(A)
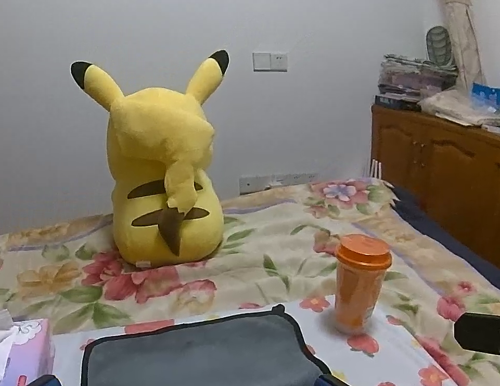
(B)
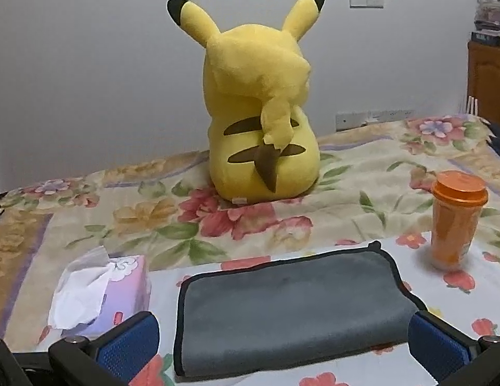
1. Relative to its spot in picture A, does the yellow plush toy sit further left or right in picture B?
Right
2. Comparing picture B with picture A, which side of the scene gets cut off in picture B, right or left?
Right
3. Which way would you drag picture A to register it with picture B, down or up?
Up
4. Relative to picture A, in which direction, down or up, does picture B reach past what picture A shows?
Down
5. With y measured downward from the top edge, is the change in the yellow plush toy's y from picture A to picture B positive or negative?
Negative
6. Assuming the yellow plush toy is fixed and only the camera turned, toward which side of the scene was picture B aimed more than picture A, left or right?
Left
